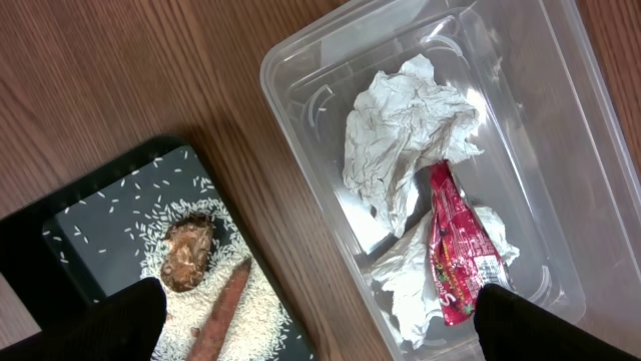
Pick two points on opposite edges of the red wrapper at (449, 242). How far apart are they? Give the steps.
True size ≈ 4.8 cm
Endpoints: (429, 248), (486, 233)
Size in pixels = √((486 − 429)² + (248 − 233)²) = 59 px
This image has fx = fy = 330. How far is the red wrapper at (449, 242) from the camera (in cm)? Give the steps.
Distance from the camera = focal length × true size ÷ size in pixels = 330 × 4.8 ÷ 59 = 26.8 cm
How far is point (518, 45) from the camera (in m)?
0.26
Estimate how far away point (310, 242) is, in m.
0.31
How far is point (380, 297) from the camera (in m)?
0.31
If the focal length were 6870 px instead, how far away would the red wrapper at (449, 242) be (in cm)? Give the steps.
Distance from the camera = focal length × true size ÷ size in pixels = 6870 × 4.8 ÷ 59 = 558.9 cm
